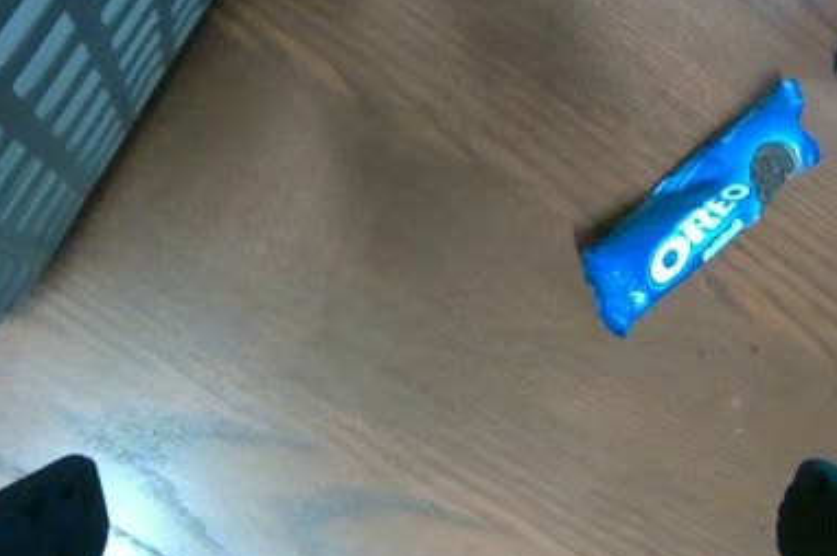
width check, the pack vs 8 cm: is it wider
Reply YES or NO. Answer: NO.
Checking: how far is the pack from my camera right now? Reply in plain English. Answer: The distance from the camera to the pack comes out to 41.1 cm.
